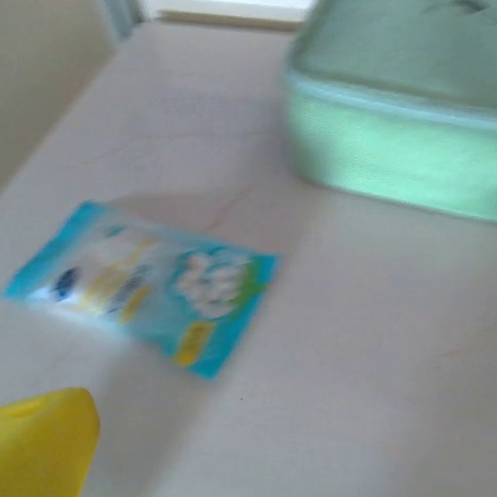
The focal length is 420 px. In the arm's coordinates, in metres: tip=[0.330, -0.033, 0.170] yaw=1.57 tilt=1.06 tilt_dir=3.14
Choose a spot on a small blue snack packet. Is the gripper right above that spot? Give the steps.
Small blue snack packet: pixel (144, 281)
Where the gripper would land: (306, 486)
Gap right in the image ≈ -0.107 m
Gap up in the image ≈ 0.120 m
Image right, in the arm's axes = (cos(yaw), sin(yaw)) = (cos(1.57), sin(1.57)) = (0.001, 1.000)
Image up, in the arm's axes = (-sin(yaw), cos(yaw)) = (-1.000, 0.001)
Move = gap right * image right + gap up * image up = -0.107 * (0.001, 1.000) + 0.120 * (-1.000, 0.001) = (-0.120, -0.107) m
New position = tip + move = (0.330, -0.033) + (-0.120, -0.107) = (0.210, -0.140) m
Distance to move = sqrt((-0.120)^2 + (-0.107)^2) = 0.161 m
Lined up (within 0.02 m)? 0.161 >= 0.02, so no
